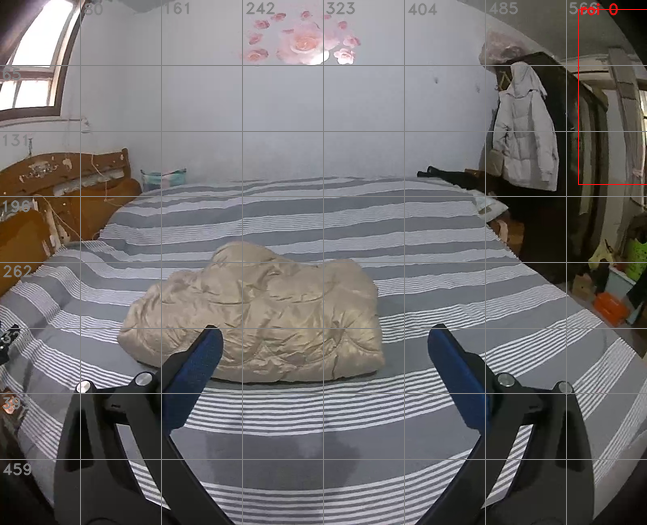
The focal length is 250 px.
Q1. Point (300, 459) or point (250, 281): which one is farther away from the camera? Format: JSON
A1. {"answer": "point (250, 281)"}

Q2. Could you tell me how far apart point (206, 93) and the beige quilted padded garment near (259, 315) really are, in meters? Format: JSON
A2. {"answer_m": 1.77}

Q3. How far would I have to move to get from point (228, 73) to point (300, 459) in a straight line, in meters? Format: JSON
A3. {"answer_m": 1.99}

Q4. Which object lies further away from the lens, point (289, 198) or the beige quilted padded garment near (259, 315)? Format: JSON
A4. {"answer": "point (289, 198)"}

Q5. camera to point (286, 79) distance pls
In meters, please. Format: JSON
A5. {"answer_m": 1.37}

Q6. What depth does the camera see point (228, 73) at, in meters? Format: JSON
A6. {"answer_m": 1.31}

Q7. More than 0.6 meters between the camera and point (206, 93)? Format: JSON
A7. {"answer": true}

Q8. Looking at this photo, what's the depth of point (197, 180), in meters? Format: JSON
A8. {"answer_m": 1.58}

